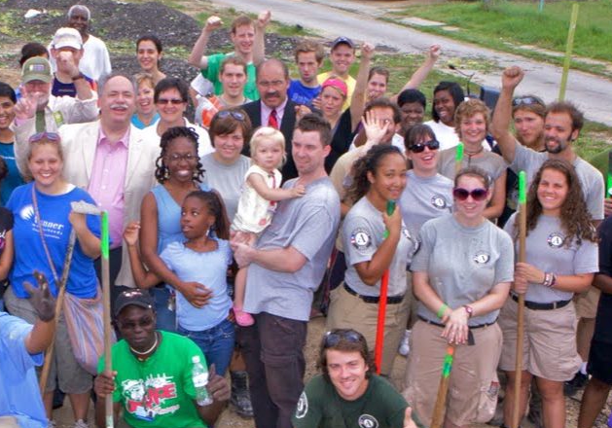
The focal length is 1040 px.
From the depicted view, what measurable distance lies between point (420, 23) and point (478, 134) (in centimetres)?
2294

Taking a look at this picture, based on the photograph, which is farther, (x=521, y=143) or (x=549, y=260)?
(x=521, y=143)

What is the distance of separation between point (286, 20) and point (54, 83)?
70.5ft

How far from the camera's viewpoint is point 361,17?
30.6m

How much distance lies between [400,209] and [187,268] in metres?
1.26

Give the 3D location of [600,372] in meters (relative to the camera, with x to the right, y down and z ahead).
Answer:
(1.72, 0.94, 6.35)

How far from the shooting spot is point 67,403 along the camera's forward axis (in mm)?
6699

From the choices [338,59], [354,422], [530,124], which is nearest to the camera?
[354,422]

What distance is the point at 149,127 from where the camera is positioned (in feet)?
21.9

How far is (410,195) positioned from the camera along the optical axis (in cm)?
625

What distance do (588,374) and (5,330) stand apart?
390cm

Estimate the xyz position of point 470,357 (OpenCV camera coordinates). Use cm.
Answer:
(89, 79, 582)

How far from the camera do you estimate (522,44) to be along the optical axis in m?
25.3

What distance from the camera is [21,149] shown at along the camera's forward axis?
653 centimetres

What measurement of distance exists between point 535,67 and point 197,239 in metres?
18.1

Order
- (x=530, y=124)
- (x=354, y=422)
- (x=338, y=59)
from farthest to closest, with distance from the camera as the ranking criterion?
(x=338, y=59), (x=530, y=124), (x=354, y=422)

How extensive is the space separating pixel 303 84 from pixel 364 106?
800 millimetres

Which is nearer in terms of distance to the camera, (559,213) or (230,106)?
(559,213)

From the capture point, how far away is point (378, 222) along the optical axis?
5688mm

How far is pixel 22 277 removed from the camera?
5884 millimetres

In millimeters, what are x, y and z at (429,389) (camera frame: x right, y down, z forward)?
(684, 986, 5919)

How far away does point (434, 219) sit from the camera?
19.4 ft

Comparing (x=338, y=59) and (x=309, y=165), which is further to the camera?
(x=338, y=59)
